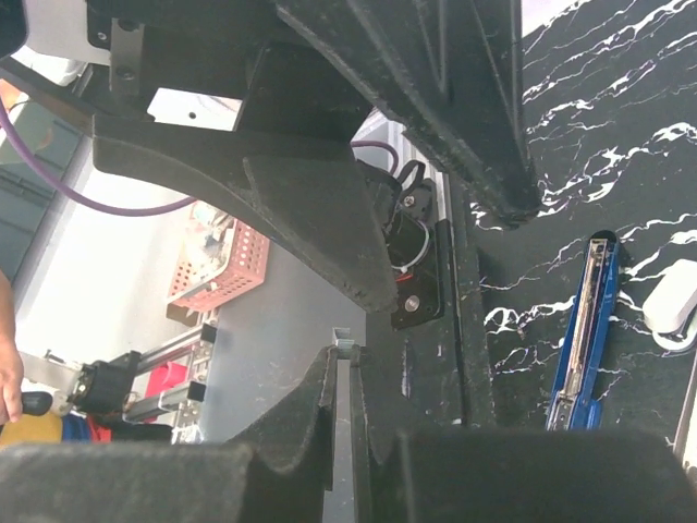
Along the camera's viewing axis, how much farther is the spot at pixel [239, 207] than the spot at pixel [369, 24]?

7.1 cm

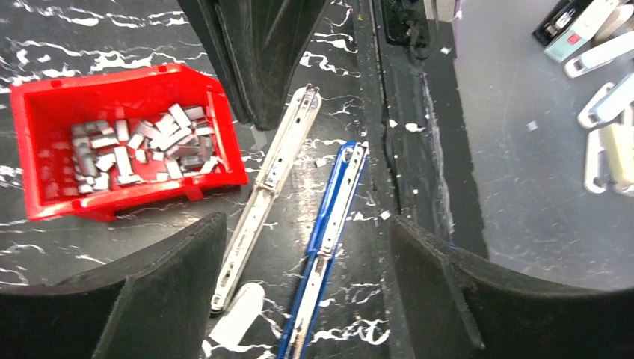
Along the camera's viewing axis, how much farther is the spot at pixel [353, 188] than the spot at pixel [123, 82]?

9.2 cm

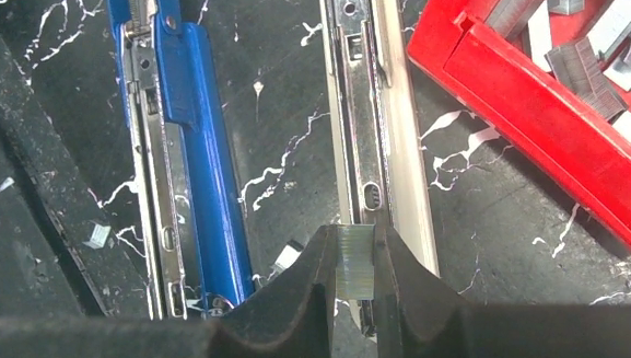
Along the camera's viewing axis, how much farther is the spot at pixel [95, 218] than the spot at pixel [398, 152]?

7.2 cm

